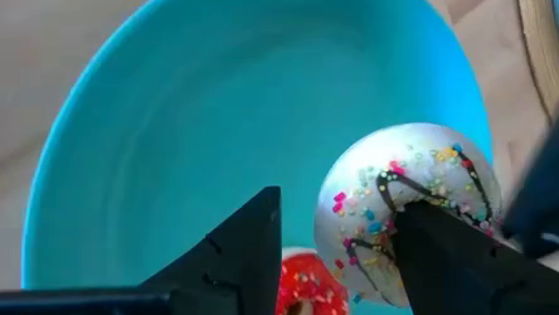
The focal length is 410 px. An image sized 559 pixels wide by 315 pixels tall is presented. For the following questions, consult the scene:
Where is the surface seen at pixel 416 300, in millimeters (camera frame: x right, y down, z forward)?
(30, 31, 89)

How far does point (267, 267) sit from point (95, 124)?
0.082m

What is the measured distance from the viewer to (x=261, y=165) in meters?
0.171

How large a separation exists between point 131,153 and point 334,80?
0.312 ft

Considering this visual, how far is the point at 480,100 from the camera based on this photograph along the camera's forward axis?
0.208 metres

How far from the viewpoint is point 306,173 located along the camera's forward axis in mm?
184

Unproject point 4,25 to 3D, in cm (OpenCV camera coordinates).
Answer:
(-8.3, -4.0, 12.6)

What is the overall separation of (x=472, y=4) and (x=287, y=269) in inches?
8.04

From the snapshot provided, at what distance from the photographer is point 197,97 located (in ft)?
0.495

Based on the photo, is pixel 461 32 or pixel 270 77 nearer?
pixel 270 77

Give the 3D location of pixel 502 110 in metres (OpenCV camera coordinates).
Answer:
(0.157, -0.033, 0.274)

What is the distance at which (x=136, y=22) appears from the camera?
0.130 m

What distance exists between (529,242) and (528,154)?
0.238m

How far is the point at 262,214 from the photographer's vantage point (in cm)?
8.8

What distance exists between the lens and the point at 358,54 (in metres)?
0.193

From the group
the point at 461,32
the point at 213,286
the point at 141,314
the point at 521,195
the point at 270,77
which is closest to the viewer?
the point at 141,314

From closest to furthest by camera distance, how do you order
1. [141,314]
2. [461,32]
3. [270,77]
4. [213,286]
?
[141,314], [213,286], [270,77], [461,32]

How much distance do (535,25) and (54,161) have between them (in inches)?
11.94

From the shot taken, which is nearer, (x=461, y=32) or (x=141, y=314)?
(x=141, y=314)

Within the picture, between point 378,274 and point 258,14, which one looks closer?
point 378,274

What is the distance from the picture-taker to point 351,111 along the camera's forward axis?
195mm

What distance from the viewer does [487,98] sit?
26.4 centimetres

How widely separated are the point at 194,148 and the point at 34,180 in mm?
51
